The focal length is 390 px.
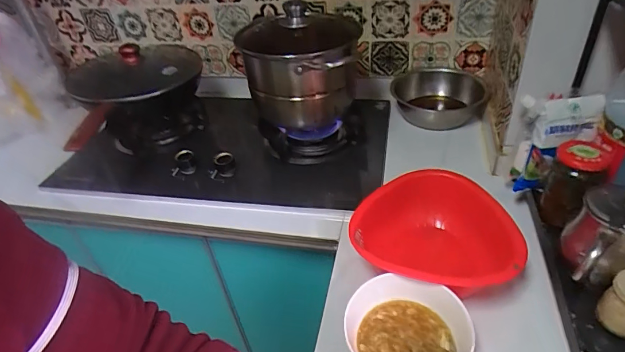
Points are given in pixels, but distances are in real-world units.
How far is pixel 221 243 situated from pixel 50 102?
0.74 metres

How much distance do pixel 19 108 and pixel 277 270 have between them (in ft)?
2.64

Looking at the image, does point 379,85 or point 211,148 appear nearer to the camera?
point 211,148

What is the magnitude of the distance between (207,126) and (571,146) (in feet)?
2.65

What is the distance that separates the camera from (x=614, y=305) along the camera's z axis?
470mm

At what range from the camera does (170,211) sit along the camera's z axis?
32.94 inches

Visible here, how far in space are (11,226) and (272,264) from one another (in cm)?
62.4

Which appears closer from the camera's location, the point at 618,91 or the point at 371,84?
the point at 618,91

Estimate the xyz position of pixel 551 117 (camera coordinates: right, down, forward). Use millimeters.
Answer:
(374, -91, 617)

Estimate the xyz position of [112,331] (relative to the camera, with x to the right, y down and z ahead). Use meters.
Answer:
(-0.146, 0.113, 0.288)

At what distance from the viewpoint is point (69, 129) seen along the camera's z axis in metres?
1.17

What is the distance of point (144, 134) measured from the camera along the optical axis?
3.239ft

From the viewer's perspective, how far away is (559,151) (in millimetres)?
586

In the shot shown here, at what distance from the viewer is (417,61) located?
1.09 metres

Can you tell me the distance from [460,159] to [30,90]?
3.886 ft

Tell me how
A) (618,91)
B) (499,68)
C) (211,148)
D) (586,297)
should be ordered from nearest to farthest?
(586,297), (618,91), (499,68), (211,148)

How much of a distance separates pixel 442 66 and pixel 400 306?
2.520 feet

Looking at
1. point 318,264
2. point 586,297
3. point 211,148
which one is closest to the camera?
point 586,297

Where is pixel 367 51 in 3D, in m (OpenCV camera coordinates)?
(0.151, -0.340, 1.079)

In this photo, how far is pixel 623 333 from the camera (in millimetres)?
480

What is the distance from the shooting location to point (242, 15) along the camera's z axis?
105.1 cm

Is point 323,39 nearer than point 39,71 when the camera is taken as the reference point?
Yes

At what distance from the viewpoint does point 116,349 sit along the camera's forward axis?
0.936 ft
